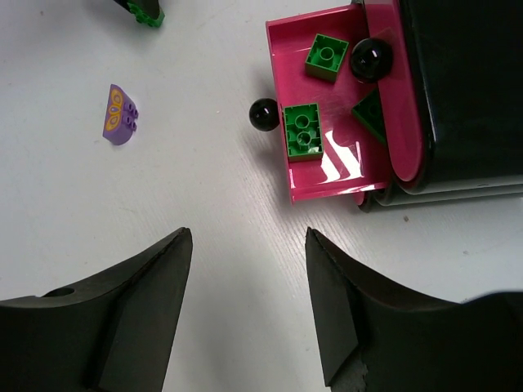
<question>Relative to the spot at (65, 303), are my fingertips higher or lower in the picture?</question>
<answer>The fingertips are higher in the picture.</answer>
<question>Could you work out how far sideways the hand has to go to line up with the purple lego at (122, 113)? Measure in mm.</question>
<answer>Probably 153 mm left.</answer>
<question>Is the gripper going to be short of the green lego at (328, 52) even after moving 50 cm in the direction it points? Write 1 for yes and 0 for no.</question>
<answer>0</answer>
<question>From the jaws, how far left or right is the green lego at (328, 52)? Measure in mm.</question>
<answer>Approximately 67 mm right.</answer>
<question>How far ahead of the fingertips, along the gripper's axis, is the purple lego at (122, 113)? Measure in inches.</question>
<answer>The purple lego at (122, 113) is 9 in ahead.</answer>
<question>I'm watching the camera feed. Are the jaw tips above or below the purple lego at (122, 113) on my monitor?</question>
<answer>The jaw tips appear below the purple lego at (122, 113) in the picture.</answer>
